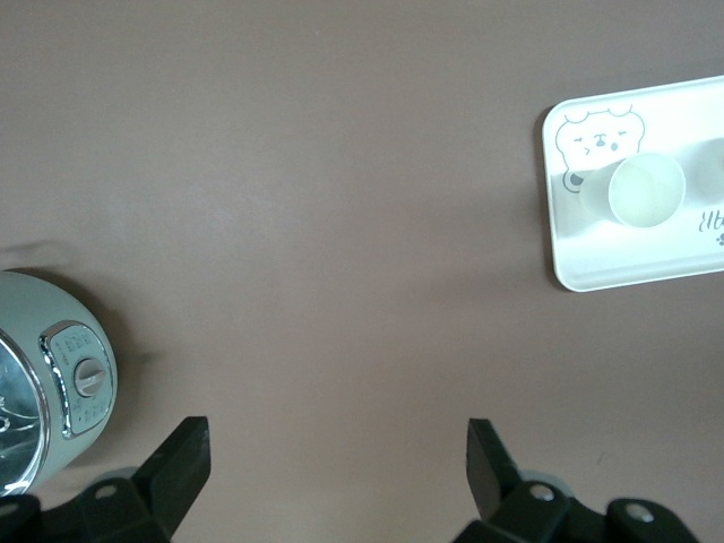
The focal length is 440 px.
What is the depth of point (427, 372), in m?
0.549
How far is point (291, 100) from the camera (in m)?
0.500
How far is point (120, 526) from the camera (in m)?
0.087
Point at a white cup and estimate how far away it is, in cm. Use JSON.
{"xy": [637, 191], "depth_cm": 44.3}
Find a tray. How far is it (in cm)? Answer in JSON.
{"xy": [674, 119], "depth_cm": 49.8}
